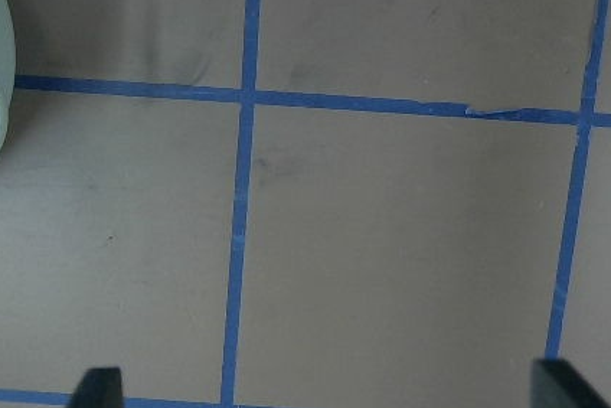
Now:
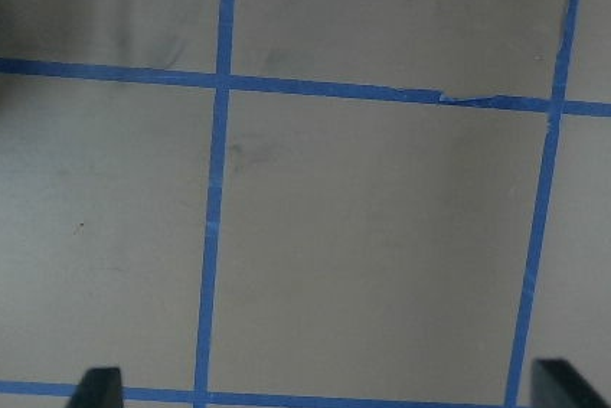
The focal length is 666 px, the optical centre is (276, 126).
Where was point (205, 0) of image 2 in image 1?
[230, 17]
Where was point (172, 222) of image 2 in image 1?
[198, 236]
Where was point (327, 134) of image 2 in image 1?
[352, 148]
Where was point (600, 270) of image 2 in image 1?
out of view
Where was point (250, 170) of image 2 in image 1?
[275, 184]
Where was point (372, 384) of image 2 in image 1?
[400, 400]
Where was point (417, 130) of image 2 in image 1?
[442, 144]
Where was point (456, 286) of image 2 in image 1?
[484, 301]
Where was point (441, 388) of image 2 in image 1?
[470, 405]
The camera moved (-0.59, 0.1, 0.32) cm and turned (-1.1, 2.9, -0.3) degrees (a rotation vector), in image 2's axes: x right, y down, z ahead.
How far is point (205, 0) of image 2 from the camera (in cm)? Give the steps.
Match in image 1: (230, 17)
Lens distortion: small
Without the rotation = (230, 17) rotated by (1.1, -2.9, 0.3) degrees = (196, 3)
Disparity in x = 196 - 205 = -9 px, too small to triangulate
Estimated depth ≈ 44.8 cm
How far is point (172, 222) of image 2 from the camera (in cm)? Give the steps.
Match in image 1: (198, 236)
Lens distortion: small
Without the rotation = (198, 236) rotated by (1.1, -2.9, 0.3) degrees = (163, 223)
Disparity in x = 163 - 172 = -9 px, too small to triangulate
Estimated depth ≈ 47.3 cm
